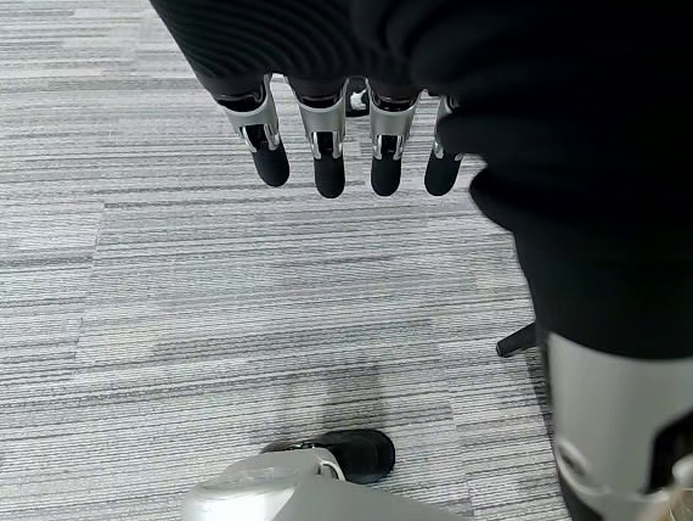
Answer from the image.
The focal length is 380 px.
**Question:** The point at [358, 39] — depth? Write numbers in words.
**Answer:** three inches

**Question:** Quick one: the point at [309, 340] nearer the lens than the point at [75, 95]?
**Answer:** yes

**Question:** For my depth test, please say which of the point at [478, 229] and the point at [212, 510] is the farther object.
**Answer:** the point at [478, 229]

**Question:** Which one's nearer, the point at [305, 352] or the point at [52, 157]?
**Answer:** the point at [305, 352]

